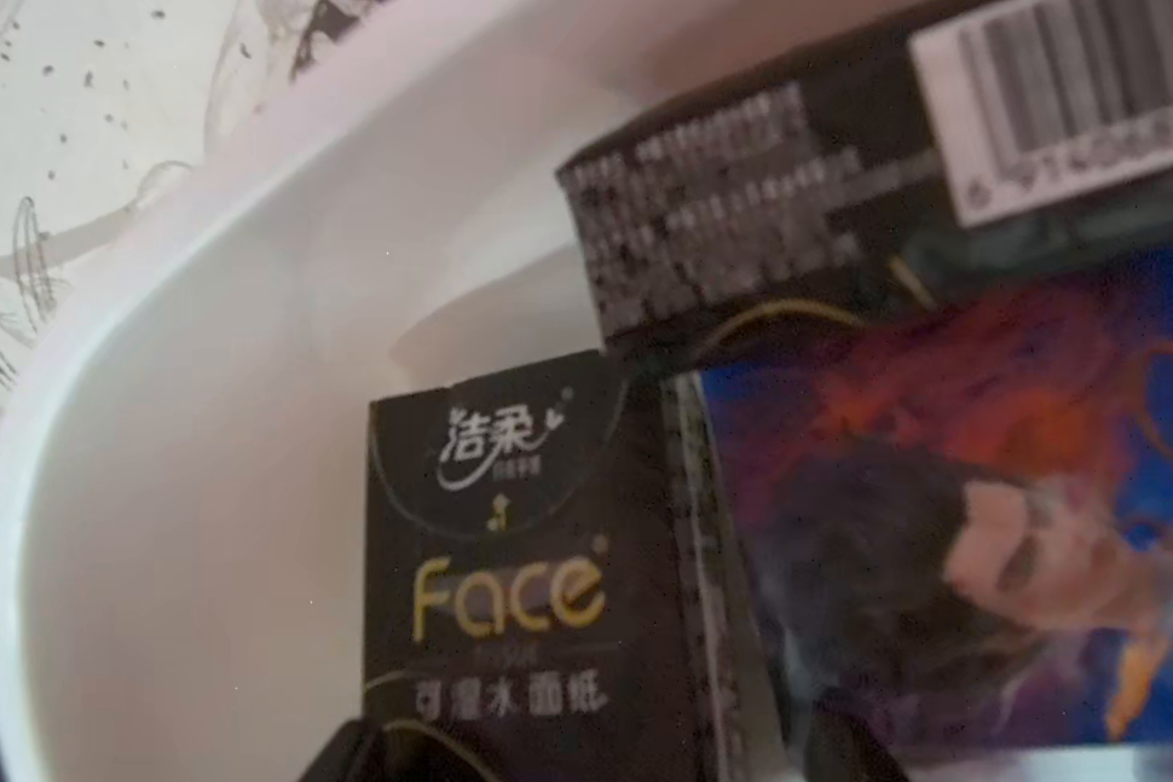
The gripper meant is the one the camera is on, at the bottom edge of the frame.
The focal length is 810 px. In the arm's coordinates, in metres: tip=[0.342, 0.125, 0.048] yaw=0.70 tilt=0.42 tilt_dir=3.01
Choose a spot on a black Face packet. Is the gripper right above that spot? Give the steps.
Black Face packet: at (536, 596)
Going straight down, the gripper lands at: (602, 767)
Gap right in the picture ≈ -0.007 m
Gap up in the picture ≈ 0.019 m
Picture right, in the arm's axes = (cos(yaw), sin(yaw)) = (cos(0.70), sin(0.70)) = (0.765, 0.644)
Picture up, in the arm's axes = (-sin(yaw), cos(yaw)) = (-0.644, 0.765)
Move = gap right * picture right + gap up * picture up = -0.007 * (0.765, 0.644) + 0.019 * (-0.644, 0.765) = (-0.018, 0.010) m
Target = tip + move = (0.342, 0.125) + (-0.018, 0.010) = (0.324, 0.135) m
Length of the move = sqrt((-0.018)^2 + 0.010^2) = 0.021 m
Lined up (within 0.02 m)? 0.021 >= 0.02, so no
